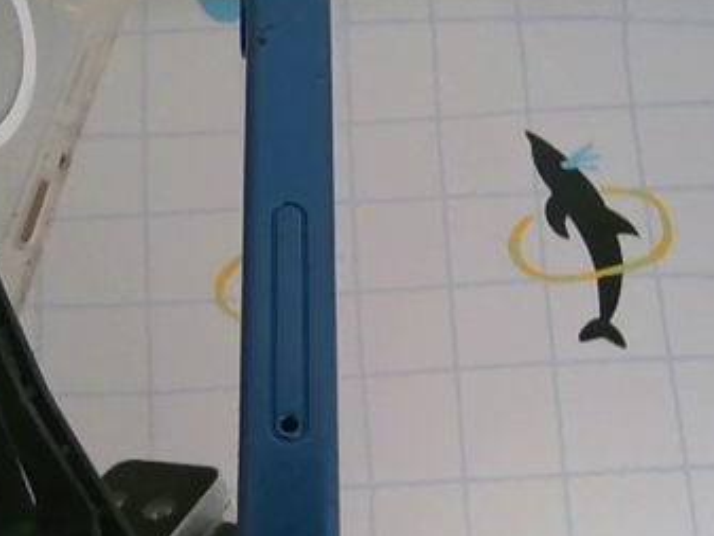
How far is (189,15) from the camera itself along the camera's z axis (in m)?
0.709

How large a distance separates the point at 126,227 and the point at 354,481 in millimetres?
270

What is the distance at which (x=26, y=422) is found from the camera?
6.65 inches

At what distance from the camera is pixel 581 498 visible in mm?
648

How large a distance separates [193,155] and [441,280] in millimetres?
226

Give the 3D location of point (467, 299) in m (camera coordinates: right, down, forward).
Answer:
(0.086, 0.026, 0.676)

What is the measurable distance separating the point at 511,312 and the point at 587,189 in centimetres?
12.5

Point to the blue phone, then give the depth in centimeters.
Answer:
(287, 223), 7.4 centimeters

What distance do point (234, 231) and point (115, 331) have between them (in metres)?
0.123

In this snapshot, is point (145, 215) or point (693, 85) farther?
point (693, 85)

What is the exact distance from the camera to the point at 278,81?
0.258 ft

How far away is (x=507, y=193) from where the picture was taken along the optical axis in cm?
70.3

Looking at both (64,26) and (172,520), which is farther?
(172,520)

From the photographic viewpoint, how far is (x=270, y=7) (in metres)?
0.082

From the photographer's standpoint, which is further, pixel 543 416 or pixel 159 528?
pixel 543 416

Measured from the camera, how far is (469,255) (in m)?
0.686

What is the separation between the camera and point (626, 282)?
696mm

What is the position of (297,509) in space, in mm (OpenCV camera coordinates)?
(-5, 20, 67)
